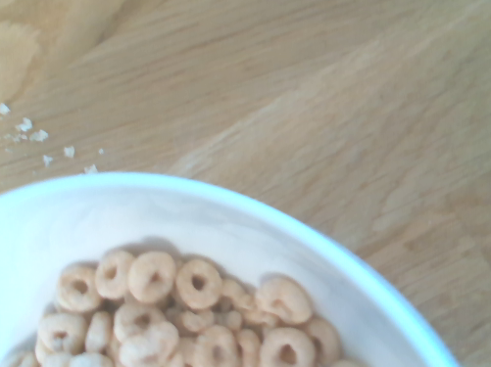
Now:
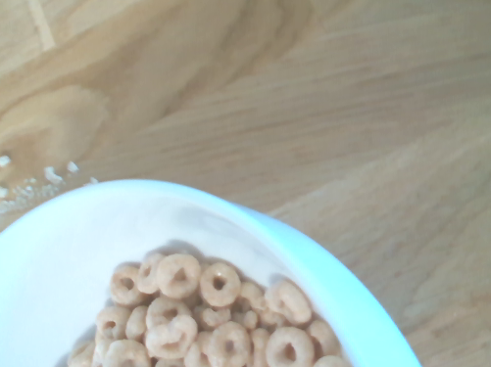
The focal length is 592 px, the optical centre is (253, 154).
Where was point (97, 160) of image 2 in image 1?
[30, 98]
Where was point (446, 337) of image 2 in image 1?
[424, 249]
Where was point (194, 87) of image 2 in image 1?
[129, 8]
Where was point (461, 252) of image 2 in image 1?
[433, 154]
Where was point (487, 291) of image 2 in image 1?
[466, 193]
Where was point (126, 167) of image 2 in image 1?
[62, 102]
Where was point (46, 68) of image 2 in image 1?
out of view
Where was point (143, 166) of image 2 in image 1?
[80, 99]
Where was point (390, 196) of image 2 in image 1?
[351, 101]
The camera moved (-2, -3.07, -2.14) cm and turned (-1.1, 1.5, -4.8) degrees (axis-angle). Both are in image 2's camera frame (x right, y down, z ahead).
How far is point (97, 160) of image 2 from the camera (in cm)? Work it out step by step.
Same point in image 1: (30, 98)
Lens distortion: small
Without the rotation = (30, 98) rotated by (1.1, -1.5, 4.8) degrees = (18, 67)
Disparity in y = 67 - 160 = -93 px
Pixels from centre = 67 - 154 = -87 px
Depth = (focal length * move down - pixels from centre * move ahead) / disparity = (592 * (-3.07) - (-87) * (-2.14)) / (-93) = (-1817.44 - 186.18) / (-93) = -2003.62 / (-93) = 21.5 cm
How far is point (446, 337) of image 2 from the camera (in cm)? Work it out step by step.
Same point in image 1: (424, 249)
Lens distortion: small
Without the rotation = (424, 249) rotated by (1.1, -1.5, 4.8) degrees = (399, 250)
Disparity in y = 250 - 337 = -87 px
Pixels from centre = 250 - 154 = 96 px
Depth = (focal length * move down - pixels from centre * move ahead) / disparity = (592 * (-3.07) - 96 * (-2.14)) / (-87) = (-1817.44 - (-205.44)) / (-87) = -1612 / (-87) = 18.5 cm
